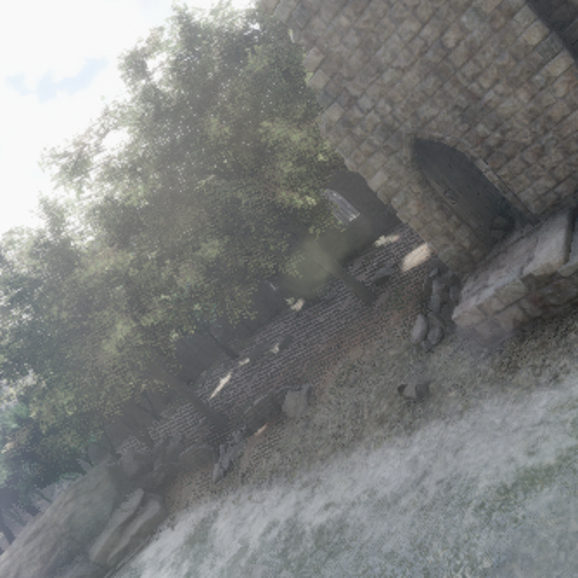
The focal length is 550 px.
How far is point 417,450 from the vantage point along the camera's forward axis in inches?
541

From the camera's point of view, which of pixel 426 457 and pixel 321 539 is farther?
pixel 321 539

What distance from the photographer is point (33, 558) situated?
92.9 ft

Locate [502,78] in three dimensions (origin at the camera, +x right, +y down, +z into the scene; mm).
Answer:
(4996, -4880, 12251)

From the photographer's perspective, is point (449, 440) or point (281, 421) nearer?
point (449, 440)

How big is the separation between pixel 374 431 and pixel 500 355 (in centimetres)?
456

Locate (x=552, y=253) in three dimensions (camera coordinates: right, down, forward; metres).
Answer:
(6.04, -0.80, 11.79)

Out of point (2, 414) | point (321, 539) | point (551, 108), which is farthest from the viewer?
point (2, 414)

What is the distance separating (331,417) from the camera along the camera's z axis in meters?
18.4

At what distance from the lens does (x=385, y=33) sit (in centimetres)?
1305

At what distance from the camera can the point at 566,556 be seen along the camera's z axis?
28.1ft

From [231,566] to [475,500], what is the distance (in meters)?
9.94

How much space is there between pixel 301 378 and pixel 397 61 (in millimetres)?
12901

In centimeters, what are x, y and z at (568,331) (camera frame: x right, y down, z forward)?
(648, 99, 1188)

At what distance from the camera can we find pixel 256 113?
19184mm

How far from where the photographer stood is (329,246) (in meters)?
35.2

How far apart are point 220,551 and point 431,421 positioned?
961 cm

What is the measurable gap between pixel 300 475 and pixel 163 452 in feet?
41.9

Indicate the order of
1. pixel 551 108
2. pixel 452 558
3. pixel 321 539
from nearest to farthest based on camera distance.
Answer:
pixel 452 558
pixel 551 108
pixel 321 539

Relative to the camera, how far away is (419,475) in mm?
13120

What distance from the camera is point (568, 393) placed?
1079 centimetres

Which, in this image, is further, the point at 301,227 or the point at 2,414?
the point at 2,414

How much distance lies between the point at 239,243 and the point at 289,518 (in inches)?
387
